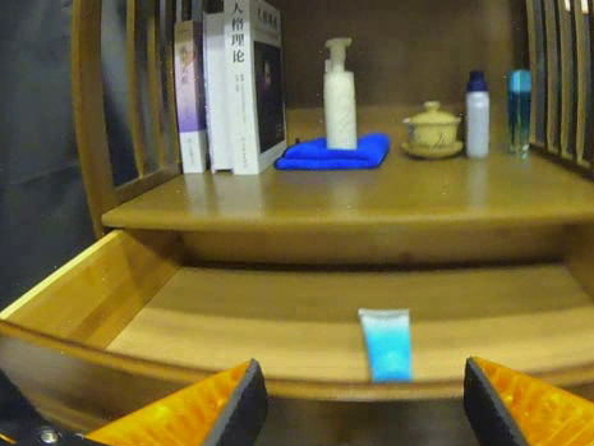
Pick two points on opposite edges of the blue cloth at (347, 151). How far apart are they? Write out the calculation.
Actual span: about 14.1 cm
Endpoints: (282, 155), (388, 149)
Span in the image = sqrt((388 - 282)^2 + (155 - 149)^2) = 106 px
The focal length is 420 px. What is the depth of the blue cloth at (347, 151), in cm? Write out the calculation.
Distance = focal length * actual span / span in the image = 420 * 14.1 / 106 = 55.9 cm
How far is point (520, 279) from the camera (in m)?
0.439
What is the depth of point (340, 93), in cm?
55.6
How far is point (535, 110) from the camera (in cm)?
59.4
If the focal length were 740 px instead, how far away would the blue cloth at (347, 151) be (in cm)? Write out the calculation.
Distance = focal length * actual span / span in the image = 740 * 14.1 / 106 = 98.4 cm
